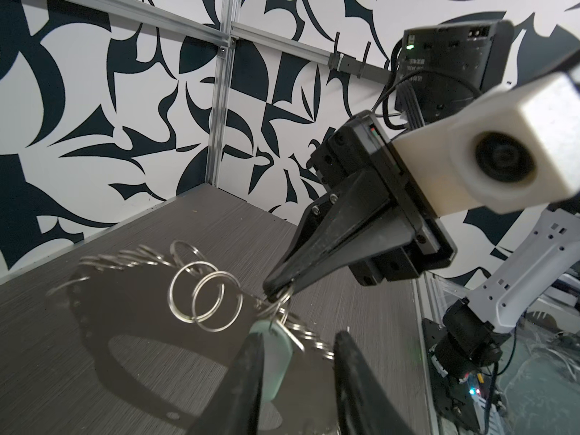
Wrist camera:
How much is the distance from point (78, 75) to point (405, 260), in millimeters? 575
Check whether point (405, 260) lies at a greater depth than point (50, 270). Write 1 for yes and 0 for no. 0
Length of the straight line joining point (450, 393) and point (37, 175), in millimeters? 802
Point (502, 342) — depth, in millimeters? 404
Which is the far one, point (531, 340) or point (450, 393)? point (531, 340)
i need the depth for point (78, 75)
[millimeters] 423
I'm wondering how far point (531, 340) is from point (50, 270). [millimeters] 1077
